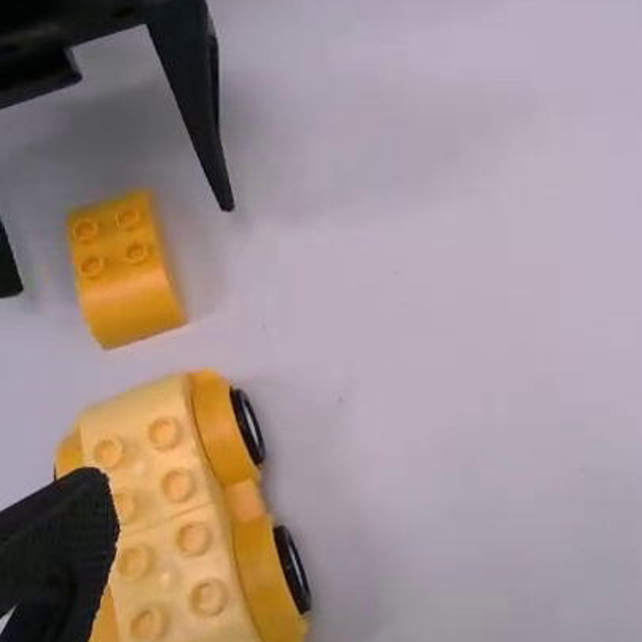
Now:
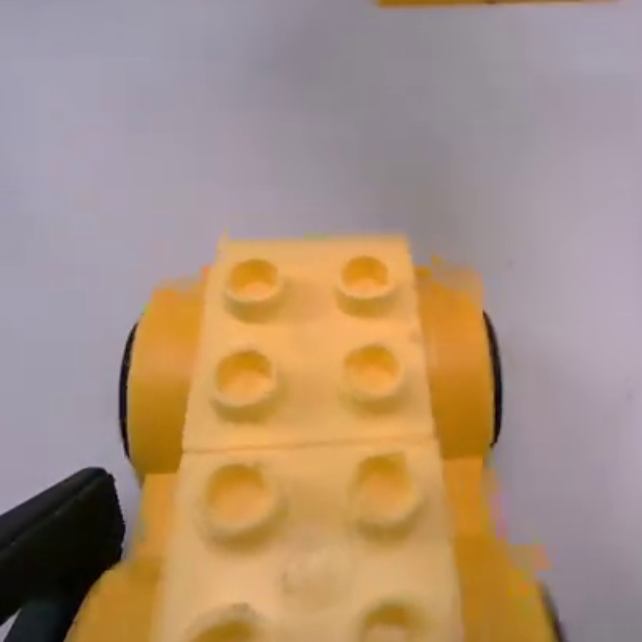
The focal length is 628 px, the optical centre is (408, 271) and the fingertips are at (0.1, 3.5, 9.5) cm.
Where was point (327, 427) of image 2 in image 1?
[162, 515]
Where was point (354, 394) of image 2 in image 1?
[170, 496]
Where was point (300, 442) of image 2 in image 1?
[150, 524]
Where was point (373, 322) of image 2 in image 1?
[171, 451]
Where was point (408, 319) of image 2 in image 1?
[188, 442]
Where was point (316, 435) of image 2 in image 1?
[158, 520]
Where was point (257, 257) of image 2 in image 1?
[104, 439]
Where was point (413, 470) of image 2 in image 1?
[202, 523]
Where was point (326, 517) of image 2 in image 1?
[169, 556]
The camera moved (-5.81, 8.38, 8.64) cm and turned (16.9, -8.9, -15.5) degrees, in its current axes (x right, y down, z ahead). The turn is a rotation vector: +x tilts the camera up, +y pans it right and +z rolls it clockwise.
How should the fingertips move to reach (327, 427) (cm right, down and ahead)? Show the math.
In image 1: (162, 515)
Lens distortion: small
With the camera's turn undone = (162, 515) rotated by (-16.9, 8.9, 15.5) degrees = (153, 662)
Parallax in y = 662 - 427 = 235 px
Pixels from centre = 662 - 271 = 391 px
Depth = (focal length * move down - pixels from centre * move ahead) / parallax = (628 * 8.38 - 391 * 8.64) / 235 = (5262.64 - 3378.24) / 235 = 1884.4 / 235 = 8.0 cm
Right of the camera = (x - centre x) * depth / focal length = (327 - 408) * 8.0 / 628 = -1.0 cm
Down from the camera = (y - centre y) * depth / focal length = (427 - 271) * 8.0 / 628 = 2.0 cm
Offset = (right, down, depth) - fingertips = (-1.0, 2.0, 8.0) - (0.1, 3.5, 9.5) = (-1.1, -1.5, -1.5) cm
Is that point where the fingertips would close? no
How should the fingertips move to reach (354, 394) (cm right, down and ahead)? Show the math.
In image 1: (170, 496)
Lens distortion: small
With the camera's turn undone = (170, 496) rotated by (-16.9, 8.9, 15.5) degrees = (169, 643)
Parallax in y = 643 - 394 = 249 px
Pixels from centre = 643 - 271 = 372 px
Depth = (focal length * move down - pixels from centre * move ahead) / parallax = (628 * 8.38 - 372 * 8.64) / 249 = (5262.64 - 3214.08) / 249 = 2048.56 / 249 = 8.2 cm
Right of the camera = (x - centre x) * depth / focal length = (354 - 408) * 8.2 / 628 = -0.7 cm
Down from the camera = (y - centre y) * depth / focal length = (394 - 271) * 8.2 / 628 = 1.6 cm
Offset = (right, down, depth) - fingertips = (-0.7, 1.6, 8.2) - (0.1, 3.5, 9.5) = (-0.8, -1.9, -1.3) cm
Is that point where the fingertips would close? no
